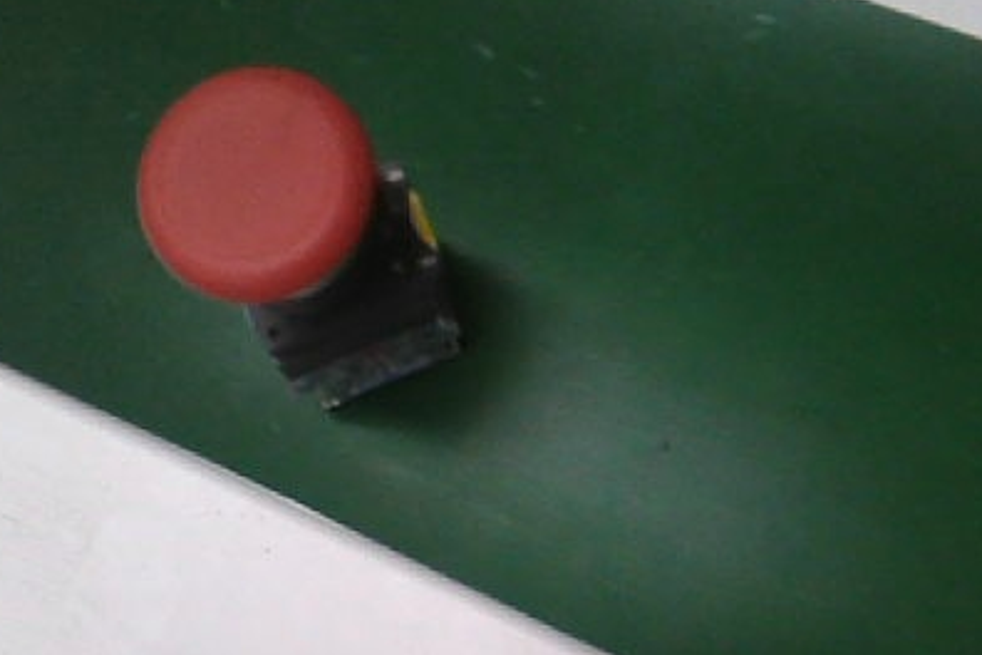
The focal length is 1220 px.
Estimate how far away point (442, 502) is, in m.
0.25
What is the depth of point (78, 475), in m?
0.34
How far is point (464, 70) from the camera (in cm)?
27.1
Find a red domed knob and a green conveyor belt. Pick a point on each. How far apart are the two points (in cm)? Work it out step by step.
Red domed knob: pixel (256, 172), depth ≈ 19.4 cm
Green conveyor belt: pixel (884, 368), depth ≈ 24.6 cm
Offset in the image plane ≈ 11.8 cm
Depth offset = 24.6 - 19.4 = 5.2 cm
Straight-line distance = sqrt(offset in the image plane^2 + depth offset^2) = sqrt(11.8^2 + 5.2^2) = 12.9 cm
